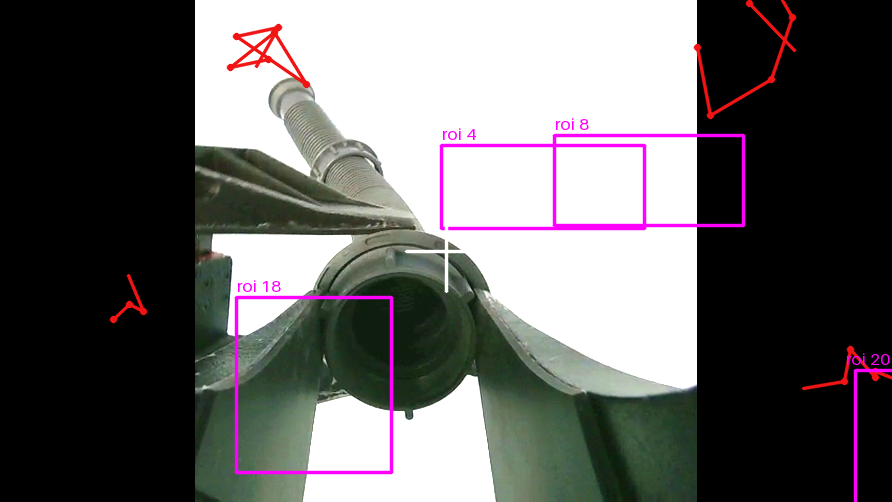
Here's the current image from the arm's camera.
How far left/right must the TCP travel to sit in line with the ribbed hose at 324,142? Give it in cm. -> Roughly 7.1cm to the left.
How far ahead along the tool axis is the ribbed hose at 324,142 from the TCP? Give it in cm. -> The ribbed hose at 324,142 is 24.1cm ahead.
